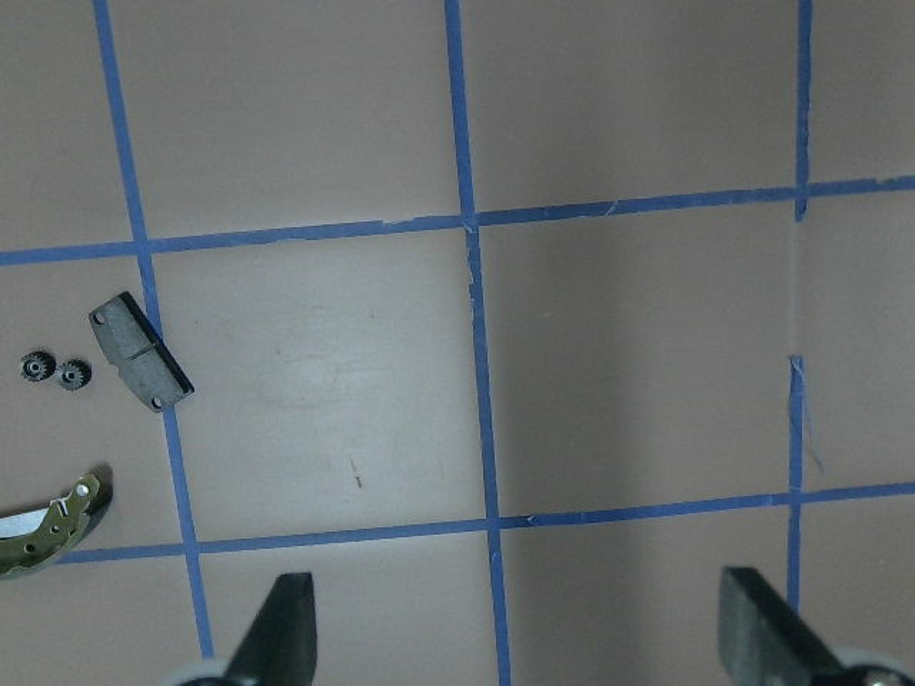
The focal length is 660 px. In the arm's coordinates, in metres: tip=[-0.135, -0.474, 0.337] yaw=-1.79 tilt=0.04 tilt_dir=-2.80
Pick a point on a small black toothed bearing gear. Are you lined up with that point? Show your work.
Small black toothed bearing gear: pixel (75, 372)
Going straight down, the gripper lands at: (472, 355)
Error right in the image ≈ -0.295 m
Error up in the image ≈ -0.003 m
Image right, in the arm's axes = (cos(yaw), sin(yaw)) = (cos(-1.79), sin(-1.79)) = (-0.217, -0.976)
Image up, in the arm's axes = (-sin(yaw), cos(yaw)) = (0.976, -0.217)
Move = error right * image right + error up * image up = -0.295 * (-0.217, -0.976) + (-0.003) * (0.976, -0.217) = (0.061, 0.289) m
Goal = tip + move = (-0.135, -0.474) + (0.061, 0.289) = (-0.074, -0.185) m
Length of the move = sqrt(0.061^2 + 0.289^2) = 0.295 m
Lined up (within 0.02 m)? 0.295 >= 0.02, so no
